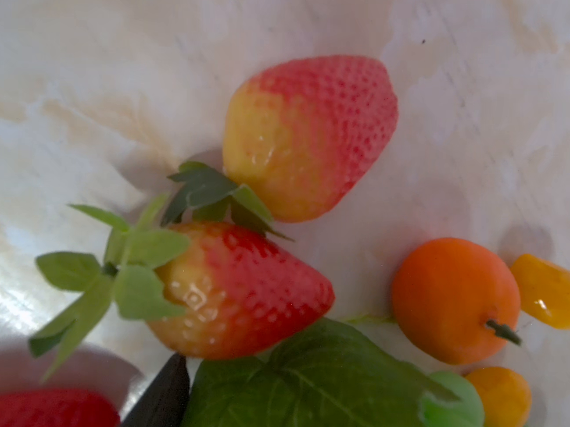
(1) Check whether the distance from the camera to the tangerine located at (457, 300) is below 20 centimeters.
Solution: yes
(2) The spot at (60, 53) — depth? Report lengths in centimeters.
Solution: 7.3 centimeters
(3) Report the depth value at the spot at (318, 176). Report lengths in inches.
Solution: 2.9 inches
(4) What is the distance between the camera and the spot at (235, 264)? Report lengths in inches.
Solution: 2.6 inches
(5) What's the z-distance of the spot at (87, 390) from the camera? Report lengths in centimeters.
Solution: 8.7 centimeters
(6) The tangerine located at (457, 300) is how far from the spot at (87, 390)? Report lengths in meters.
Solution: 0.121 meters
